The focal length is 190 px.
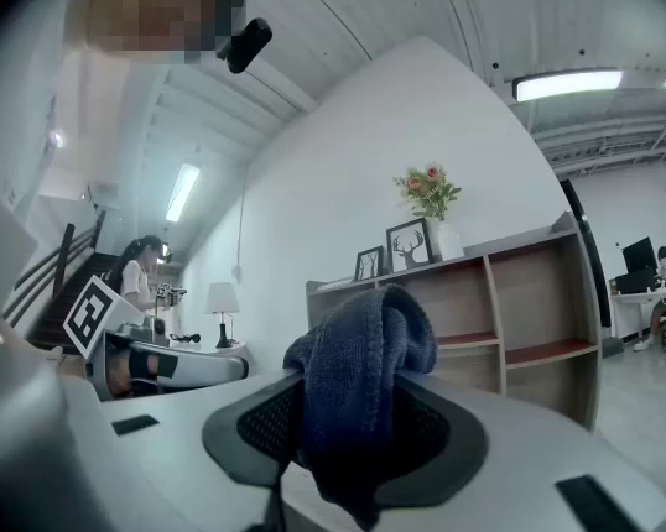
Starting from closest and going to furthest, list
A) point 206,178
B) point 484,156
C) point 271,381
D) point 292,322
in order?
point 271,381, point 484,156, point 292,322, point 206,178

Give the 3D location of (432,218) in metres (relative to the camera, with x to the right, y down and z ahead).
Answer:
(0.347, -0.172, 0.597)

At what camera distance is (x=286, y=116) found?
159.2cm

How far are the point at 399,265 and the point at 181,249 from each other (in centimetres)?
443.8

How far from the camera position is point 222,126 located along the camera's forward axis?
151.7cm

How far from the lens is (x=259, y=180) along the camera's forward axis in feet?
5.44

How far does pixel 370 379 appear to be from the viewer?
7.5cm

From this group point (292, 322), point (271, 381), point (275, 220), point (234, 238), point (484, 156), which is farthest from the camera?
point (234, 238)

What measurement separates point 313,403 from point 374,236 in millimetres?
718

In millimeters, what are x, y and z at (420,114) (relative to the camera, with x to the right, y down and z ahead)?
(392, -718, 691)

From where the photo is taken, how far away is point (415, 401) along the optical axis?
0.212ft

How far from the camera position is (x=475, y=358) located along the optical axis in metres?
0.43

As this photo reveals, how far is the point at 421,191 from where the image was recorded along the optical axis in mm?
490

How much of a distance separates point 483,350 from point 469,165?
630 millimetres

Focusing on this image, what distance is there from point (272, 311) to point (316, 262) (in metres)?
0.46

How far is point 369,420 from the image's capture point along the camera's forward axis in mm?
69

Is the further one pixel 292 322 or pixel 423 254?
pixel 292 322

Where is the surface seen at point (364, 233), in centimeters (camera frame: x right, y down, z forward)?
(13.3, -14.1, 78.4)

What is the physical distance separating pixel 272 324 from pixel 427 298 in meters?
0.92

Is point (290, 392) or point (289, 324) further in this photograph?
point (289, 324)

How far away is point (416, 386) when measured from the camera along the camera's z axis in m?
0.07

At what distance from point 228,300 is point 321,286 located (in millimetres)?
631

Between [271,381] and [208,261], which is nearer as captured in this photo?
[271,381]
